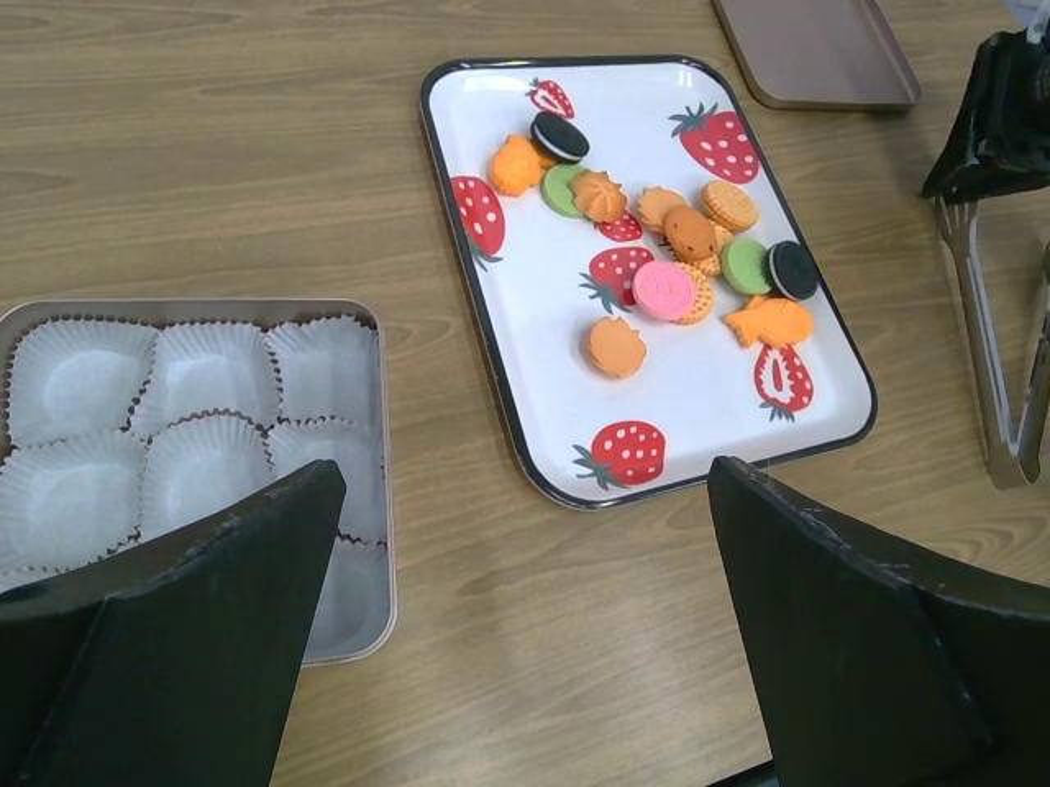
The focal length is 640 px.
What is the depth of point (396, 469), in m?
0.377
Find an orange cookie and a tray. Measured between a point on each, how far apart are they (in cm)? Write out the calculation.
Orange cookie: at (727, 204), depth ≈ 48.4 cm
Tray: at (694, 402), depth ≈ 43.3 cm
Gap across the image ≈ 15.5 cm
Depth gap = 48.4 - 43.3 = 5.1 cm
Straight-line distance = sqrt(gap across the image^2 + depth gap^2) = sqrt(15.5^2 + 5.1^2) = 16.3 cm
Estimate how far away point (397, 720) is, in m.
0.330
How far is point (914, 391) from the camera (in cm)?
48.3
